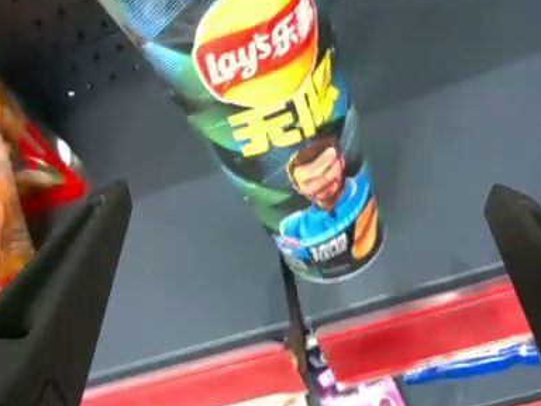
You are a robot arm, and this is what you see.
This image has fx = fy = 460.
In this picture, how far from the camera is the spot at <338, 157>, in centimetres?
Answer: About 19.2 centimetres.
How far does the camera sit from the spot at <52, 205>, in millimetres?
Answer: About 387 millimetres from the camera.
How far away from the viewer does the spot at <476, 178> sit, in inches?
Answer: About 10.7 inches.
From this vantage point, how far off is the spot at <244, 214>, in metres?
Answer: 0.315 metres.
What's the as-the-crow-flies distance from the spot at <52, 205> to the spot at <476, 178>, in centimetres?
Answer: Estimated: 32.4 centimetres.
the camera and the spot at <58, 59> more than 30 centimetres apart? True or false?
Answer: true
